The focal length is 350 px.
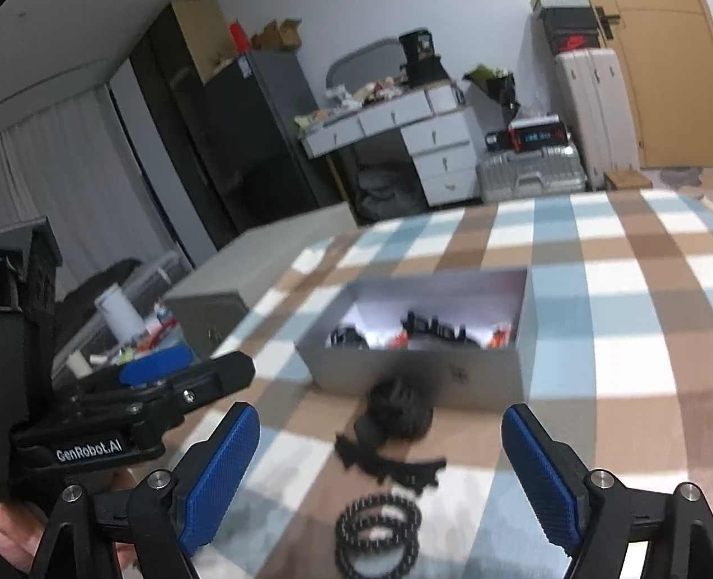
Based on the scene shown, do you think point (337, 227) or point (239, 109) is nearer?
point (337, 227)

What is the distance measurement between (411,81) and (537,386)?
1805mm

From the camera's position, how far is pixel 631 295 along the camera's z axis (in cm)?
24.9

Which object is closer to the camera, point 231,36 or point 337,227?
point 337,227

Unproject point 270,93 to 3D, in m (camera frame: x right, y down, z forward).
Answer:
(-0.550, -1.219, 1.854)

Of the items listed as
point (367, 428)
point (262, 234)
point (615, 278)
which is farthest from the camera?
point (262, 234)

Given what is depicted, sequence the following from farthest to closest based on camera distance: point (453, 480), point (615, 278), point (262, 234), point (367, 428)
1. point (262, 234)
2. point (615, 278)
3. point (367, 428)
4. point (453, 480)

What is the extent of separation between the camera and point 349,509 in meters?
0.193

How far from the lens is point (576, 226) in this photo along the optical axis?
39.4 centimetres

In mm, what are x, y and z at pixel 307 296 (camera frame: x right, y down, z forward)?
(-76, 10, 536)

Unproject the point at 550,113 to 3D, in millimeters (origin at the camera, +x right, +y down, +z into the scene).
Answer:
(1101, -1058, 1594)

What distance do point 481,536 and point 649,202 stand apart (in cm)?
51.2

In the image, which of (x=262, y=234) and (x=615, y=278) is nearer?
(x=615, y=278)

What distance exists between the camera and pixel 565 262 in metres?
0.339

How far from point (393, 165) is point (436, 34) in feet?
3.010

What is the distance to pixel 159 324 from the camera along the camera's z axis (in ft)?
3.496

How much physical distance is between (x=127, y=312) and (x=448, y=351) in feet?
4.333

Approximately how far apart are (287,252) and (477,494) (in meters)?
0.550

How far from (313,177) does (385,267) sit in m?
1.787

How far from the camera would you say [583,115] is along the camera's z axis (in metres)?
1.153

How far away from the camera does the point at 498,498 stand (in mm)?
164

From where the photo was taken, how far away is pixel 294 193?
218.8 centimetres

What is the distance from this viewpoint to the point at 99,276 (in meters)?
2.047
